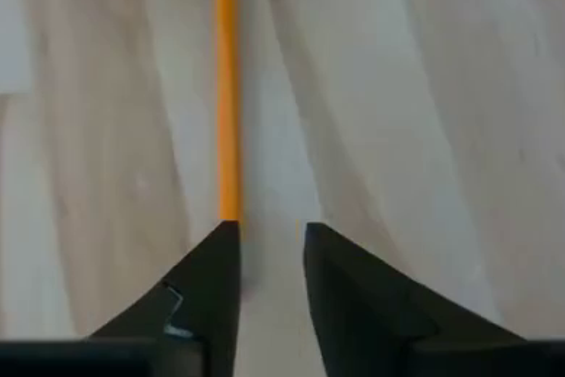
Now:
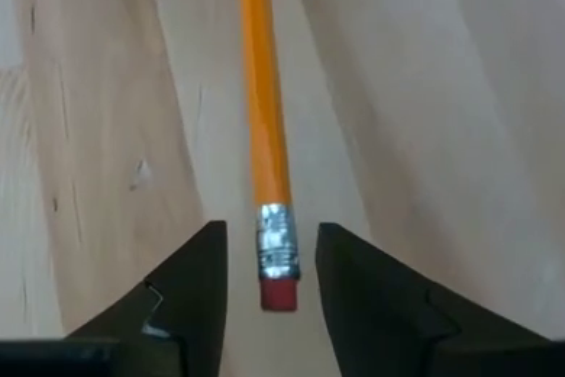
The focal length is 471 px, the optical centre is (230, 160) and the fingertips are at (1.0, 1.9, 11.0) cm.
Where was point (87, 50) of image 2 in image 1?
[91, 74]
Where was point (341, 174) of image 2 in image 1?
[304, 183]
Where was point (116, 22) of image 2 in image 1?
[117, 50]
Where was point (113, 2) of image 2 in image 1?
[115, 31]
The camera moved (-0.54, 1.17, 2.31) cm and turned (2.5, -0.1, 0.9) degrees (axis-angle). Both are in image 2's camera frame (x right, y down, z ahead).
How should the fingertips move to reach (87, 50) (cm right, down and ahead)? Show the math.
Same point in image 1: (91, 74)
Lens distortion: small
Without the rotation = (91, 74) rotated by (-2.5, 0.1, -0.9) degrees = (92, 97)
Disparity in y = 97 − 50 = 47 px
Pixels from centre = 97 − 160 = -63 px
Depth = (focal length × move down − pixels from centre × move ahead) ÷ disparity = (471 × 1.17 − (-63) × 2.31) ÷ 47 = (551.07 − (-145.53)) ÷ 47 = 696.6 ÷ 47 = 14.8 cm
Right of the camera = (x − centre x) × depth ÷ focal length = (87 − 230) × 14.8 ÷ 471 = -4.5 cm
Down from the camera = (y − centre y) × depth ÷ focal length = (50 − 160) × 14.8 ÷ 471 = -3.5 cm
From the fingertips = (right, down, depth) − fingertips = (-4.5, -3.5, 14.8) − (1.0, 1.9, 11.0) = (-5.5, -5.4, 3.8) cm
Between the fingers? no
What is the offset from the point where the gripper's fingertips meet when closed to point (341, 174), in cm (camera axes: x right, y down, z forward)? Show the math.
Same point in image 1: (304, 183)
Lens distortion: small
Without the rotation = (304, 183) rotated by (-2.5, 0.1, -0.9) degrees = (306, 202)
Disparity in x = 306 − 341 = -35 px
Pixels from centre = 306 − 230 = 76 px
Depth = (focal length × move right − pixels from centre × move ahead) ÷ disparity = (471 × (-0.54) − 76 × 2.31) ÷ (-35) = (-254.34 − 175.56) ÷ (-35) = -429.9 ÷ (-35) = 12.3 cm
Right of the camera = (x − centre x) × depth ÷ focal length = (341 − 230) × 12.3 ÷ 471 = 2.9 cm
Down from the camera = (y − centre y) × depth ÷ focal length = (174 − 160) × 12.3 ÷ 471 = 0.4 cm
From the fingertips = (right, down, depth) − fingertips = (2.9, 0.4, 12.3) − (1.0, 1.9, 11.0) = (1.9, -1.5, 1.3) cm
Between the fingers? no
